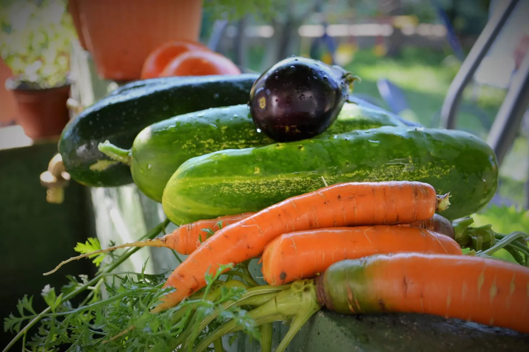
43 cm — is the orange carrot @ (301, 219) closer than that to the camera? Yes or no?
yes
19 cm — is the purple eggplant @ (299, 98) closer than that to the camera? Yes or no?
no
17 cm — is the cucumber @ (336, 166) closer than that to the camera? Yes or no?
no
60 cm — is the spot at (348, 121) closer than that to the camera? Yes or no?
yes
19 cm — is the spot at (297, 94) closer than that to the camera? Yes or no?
no
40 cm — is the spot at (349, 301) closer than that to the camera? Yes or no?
yes
